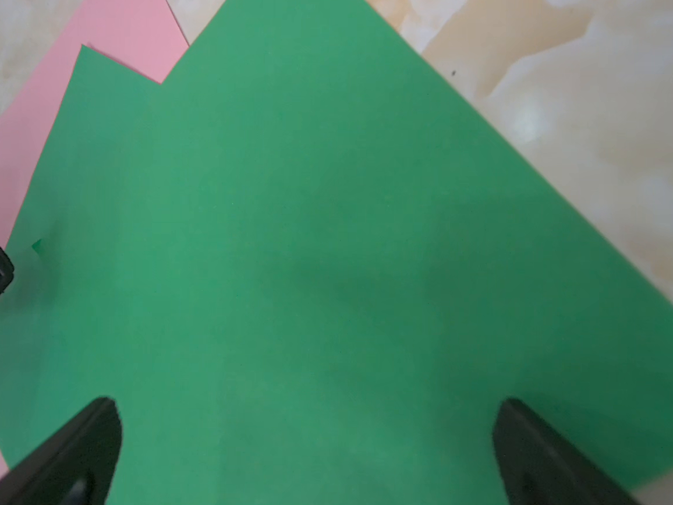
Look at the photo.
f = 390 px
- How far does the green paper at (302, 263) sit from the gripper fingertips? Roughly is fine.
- The green paper is 5 cm away.
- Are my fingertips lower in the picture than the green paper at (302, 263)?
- Yes.
